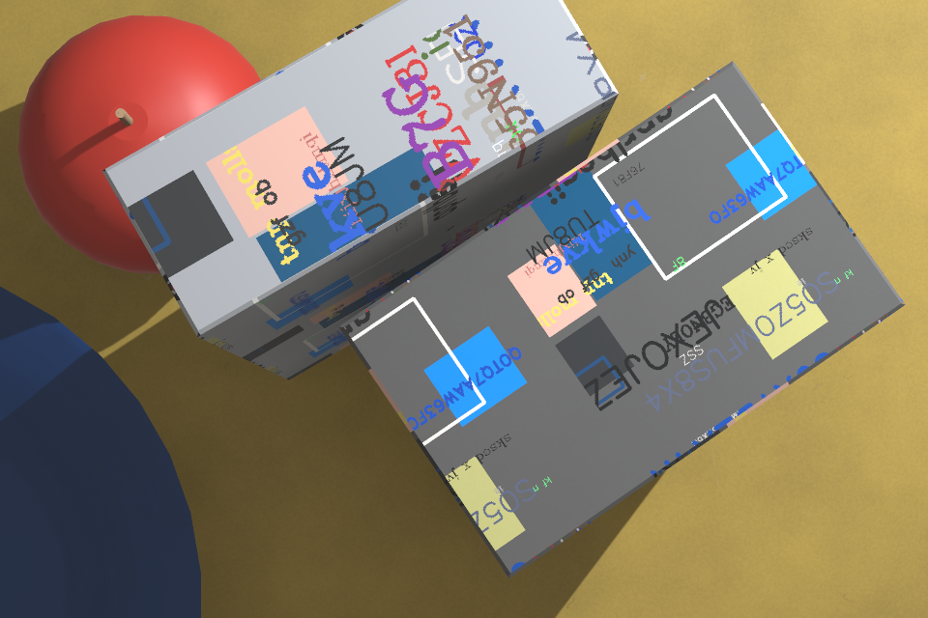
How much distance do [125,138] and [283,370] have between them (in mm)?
76

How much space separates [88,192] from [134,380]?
0.076 meters

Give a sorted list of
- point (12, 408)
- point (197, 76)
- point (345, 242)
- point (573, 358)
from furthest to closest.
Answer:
point (12, 408) > point (197, 76) > point (573, 358) > point (345, 242)

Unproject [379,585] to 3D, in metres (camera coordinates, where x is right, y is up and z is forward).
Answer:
(-0.025, -0.081, 0.478)

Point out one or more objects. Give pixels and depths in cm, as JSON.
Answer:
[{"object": "box", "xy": [621, 318], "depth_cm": 32.5}]

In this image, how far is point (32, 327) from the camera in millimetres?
460

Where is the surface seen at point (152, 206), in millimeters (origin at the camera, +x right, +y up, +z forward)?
(-58, 19, 304)

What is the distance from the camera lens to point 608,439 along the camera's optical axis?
32.3 cm

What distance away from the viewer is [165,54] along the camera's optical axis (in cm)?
42.9

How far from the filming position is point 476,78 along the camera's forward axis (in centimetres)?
30.7

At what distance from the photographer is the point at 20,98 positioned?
489 mm

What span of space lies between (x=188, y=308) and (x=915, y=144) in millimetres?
270

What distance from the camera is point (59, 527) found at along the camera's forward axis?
0.474 meters

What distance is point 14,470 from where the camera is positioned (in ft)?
1.561

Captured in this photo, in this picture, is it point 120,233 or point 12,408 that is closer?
point 120,233

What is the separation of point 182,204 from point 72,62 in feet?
0.472

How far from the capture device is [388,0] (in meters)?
0.493

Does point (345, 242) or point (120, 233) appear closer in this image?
point (345, 242)
